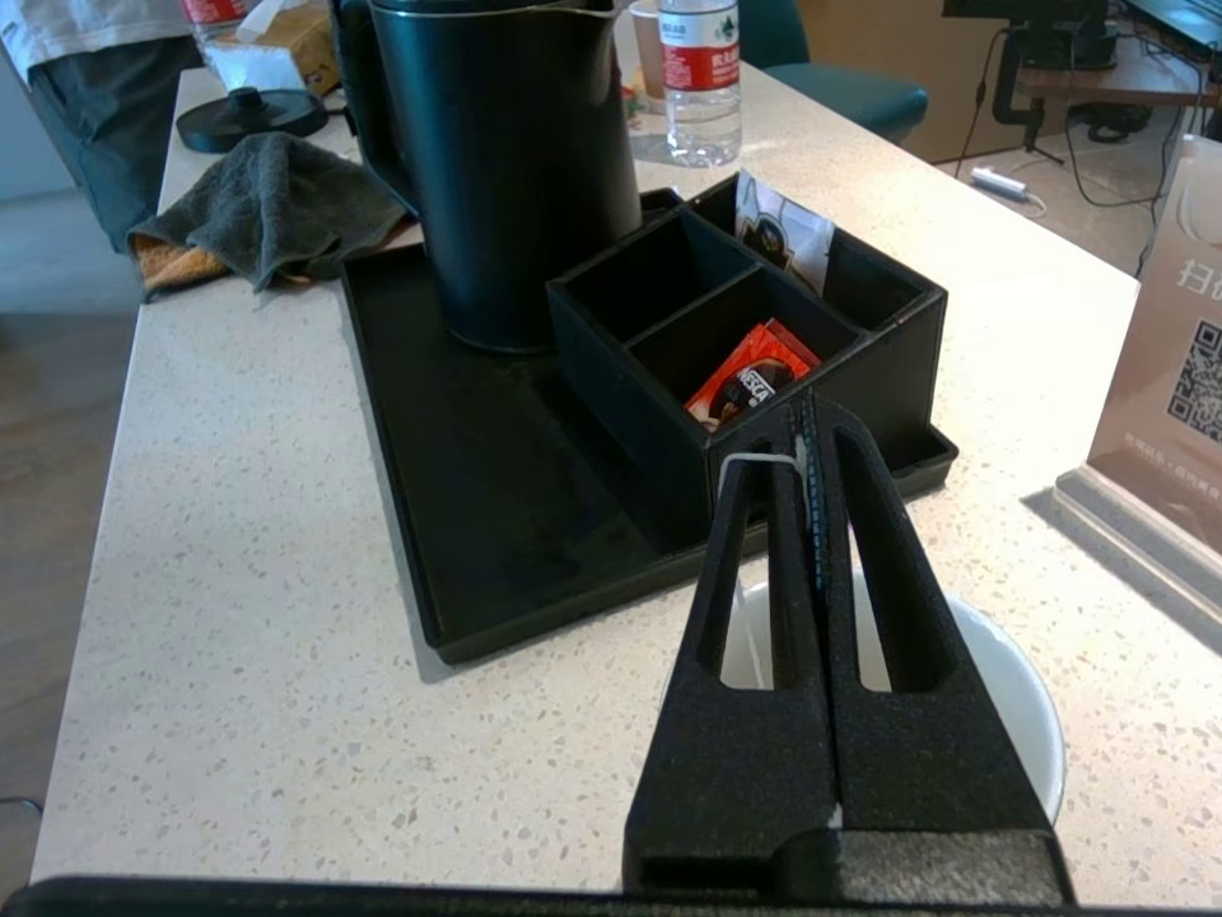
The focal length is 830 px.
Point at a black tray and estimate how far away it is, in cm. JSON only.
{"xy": [541, 545], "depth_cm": 36.6}
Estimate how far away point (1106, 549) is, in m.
0.353
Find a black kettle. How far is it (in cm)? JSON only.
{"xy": [484, 84], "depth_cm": 40.0}
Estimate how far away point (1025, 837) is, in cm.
6.5
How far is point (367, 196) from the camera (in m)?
0.646
